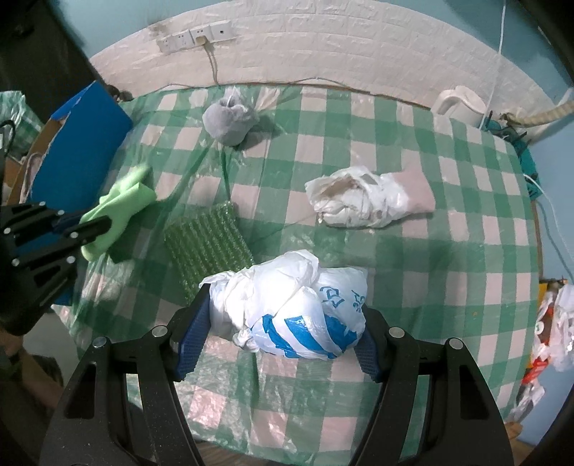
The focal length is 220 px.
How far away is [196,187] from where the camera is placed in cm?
22.6

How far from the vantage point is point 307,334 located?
0.236 feet

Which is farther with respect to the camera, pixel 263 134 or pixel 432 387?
pixel 263 134

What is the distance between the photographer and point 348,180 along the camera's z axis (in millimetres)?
168

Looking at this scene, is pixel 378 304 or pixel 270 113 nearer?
pixel 378 304

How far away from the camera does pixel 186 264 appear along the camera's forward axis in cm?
19.2

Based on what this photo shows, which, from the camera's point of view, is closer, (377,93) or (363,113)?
(363,113)

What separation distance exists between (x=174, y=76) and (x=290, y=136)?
90.7 centimetres

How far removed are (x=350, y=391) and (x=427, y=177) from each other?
0.755ft

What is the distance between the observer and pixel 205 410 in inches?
5.57

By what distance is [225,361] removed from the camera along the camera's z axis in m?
0.166

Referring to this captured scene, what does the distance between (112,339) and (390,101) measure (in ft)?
1.400

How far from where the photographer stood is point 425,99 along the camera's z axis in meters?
0.572

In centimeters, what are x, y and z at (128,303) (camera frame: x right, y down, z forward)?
(-15.8, 7.6, 18.8)

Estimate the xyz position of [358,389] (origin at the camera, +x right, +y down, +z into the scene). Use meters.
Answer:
(0.070, 0.136, 0.146)

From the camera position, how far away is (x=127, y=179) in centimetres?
21.0

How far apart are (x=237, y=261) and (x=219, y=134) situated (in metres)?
0.126

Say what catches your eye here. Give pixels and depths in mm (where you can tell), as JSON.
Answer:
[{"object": "grey rolled cloth", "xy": [229, 119], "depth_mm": 192}, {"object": "crumpled white bag", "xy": [362, 202], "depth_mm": 162}, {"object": "white kettle", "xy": [459, 104]}]
